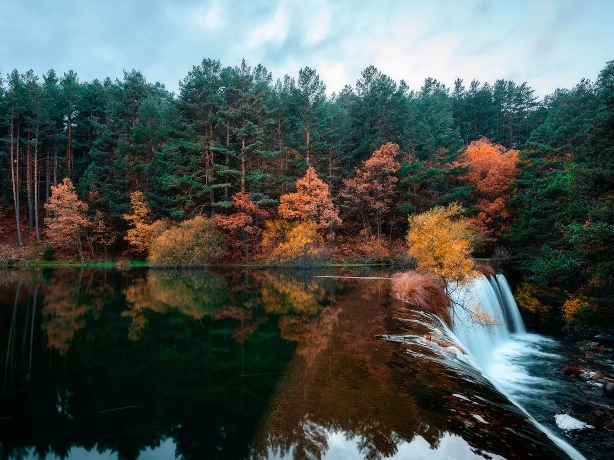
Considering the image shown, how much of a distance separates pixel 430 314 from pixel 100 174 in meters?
37.1

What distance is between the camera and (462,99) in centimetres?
5913

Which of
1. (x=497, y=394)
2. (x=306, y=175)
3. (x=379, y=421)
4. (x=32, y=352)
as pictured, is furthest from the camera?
(x=306, y=175)

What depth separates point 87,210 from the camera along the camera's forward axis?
34.2m

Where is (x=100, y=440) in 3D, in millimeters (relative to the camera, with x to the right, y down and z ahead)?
(-2870, 2928, 4585)

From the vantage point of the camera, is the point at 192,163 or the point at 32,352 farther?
the point at 192,163

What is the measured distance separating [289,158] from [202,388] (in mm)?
32880

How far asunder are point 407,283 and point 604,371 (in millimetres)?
7108

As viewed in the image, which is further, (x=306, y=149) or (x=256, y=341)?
(x=306, y=149)

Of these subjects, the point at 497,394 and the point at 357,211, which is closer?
the point at 497,394

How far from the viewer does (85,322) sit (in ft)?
37.3

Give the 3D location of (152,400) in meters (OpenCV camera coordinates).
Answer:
(-2.74, 3.01, 5.89)

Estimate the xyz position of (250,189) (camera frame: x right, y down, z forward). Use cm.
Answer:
(-565, -409, 3409)

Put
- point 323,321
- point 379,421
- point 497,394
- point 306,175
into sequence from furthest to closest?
point 306,175
point 323,321
point 497,394
point 379,421

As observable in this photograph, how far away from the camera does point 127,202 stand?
35730 mm

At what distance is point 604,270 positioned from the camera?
429 inches

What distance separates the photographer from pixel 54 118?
42.9 m

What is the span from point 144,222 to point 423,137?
29912 mm

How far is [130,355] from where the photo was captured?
831cm

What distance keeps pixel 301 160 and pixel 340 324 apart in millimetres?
26369

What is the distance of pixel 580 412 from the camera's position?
27.3ft

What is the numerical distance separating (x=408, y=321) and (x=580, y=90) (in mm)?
38338

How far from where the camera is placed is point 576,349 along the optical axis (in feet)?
50.6
